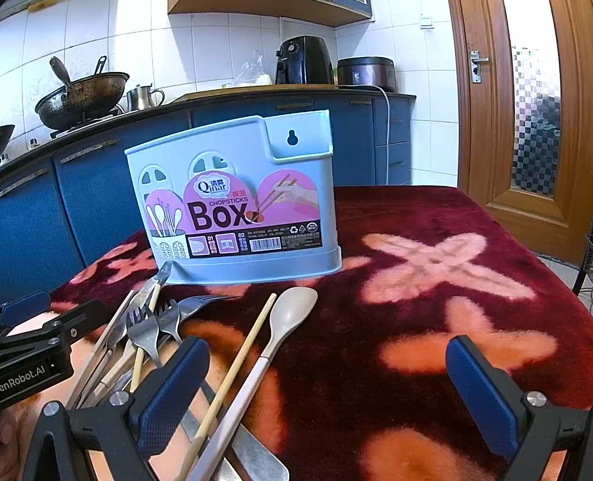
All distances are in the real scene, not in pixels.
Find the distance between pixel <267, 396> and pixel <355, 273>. 13.4 centimetres
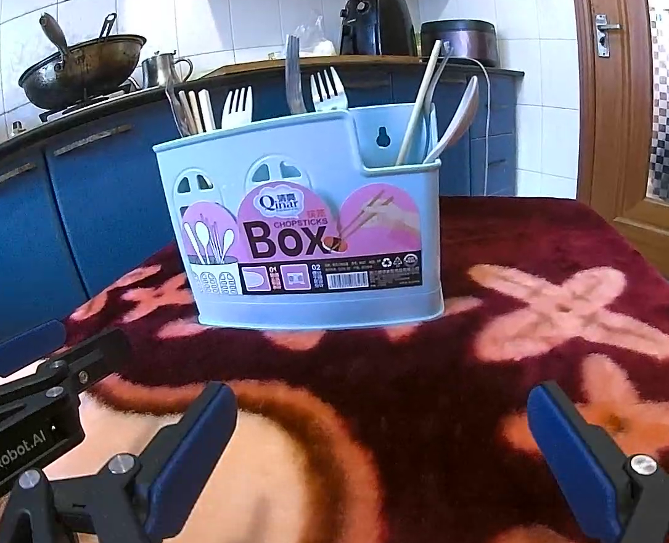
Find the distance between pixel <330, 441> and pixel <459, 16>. 184.0 centimetres
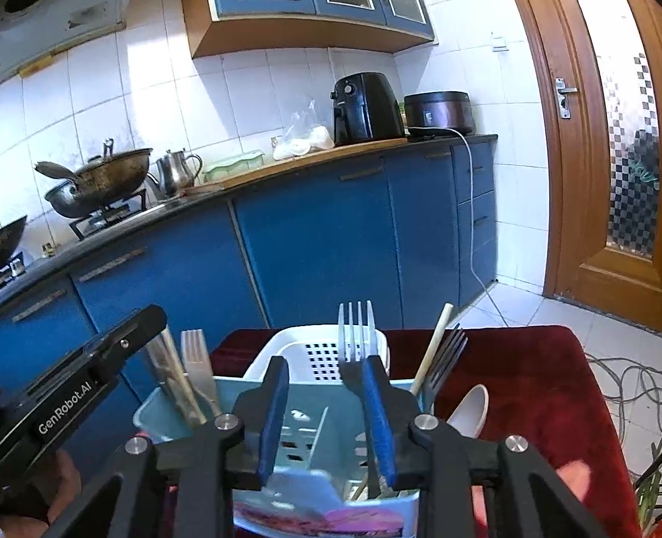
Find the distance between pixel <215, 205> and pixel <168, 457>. 60.9 centimetres
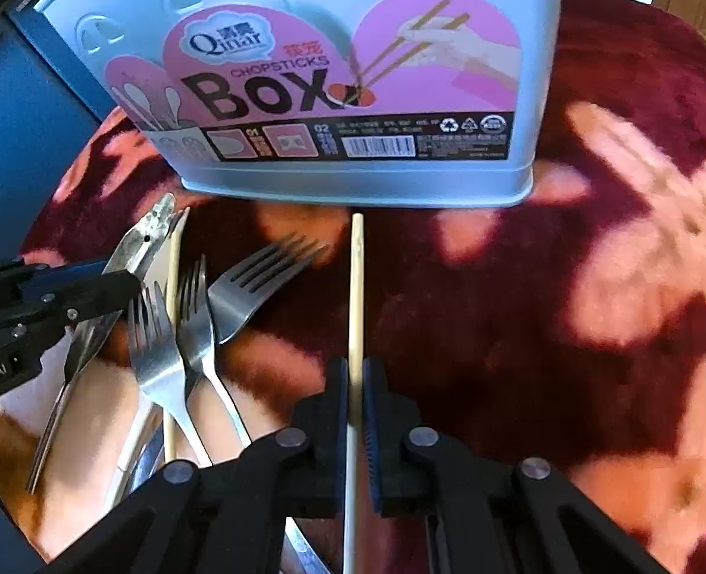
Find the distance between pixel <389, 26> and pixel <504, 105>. 4.4 centimetres
